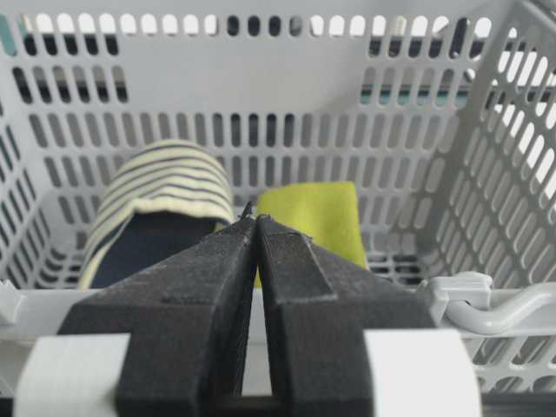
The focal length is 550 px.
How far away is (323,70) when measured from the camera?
40.5 cm
